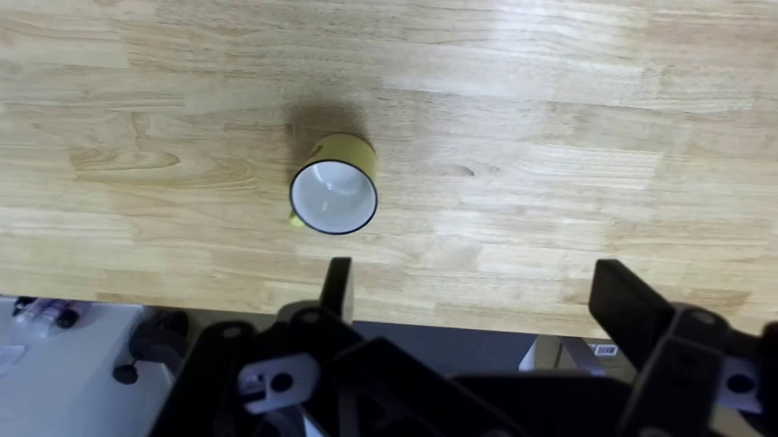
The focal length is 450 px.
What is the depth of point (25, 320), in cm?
151.4
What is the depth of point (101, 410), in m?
1.460
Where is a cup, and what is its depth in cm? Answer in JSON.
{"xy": [333, 195], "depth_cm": 56.0}
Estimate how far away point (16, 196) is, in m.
0.606
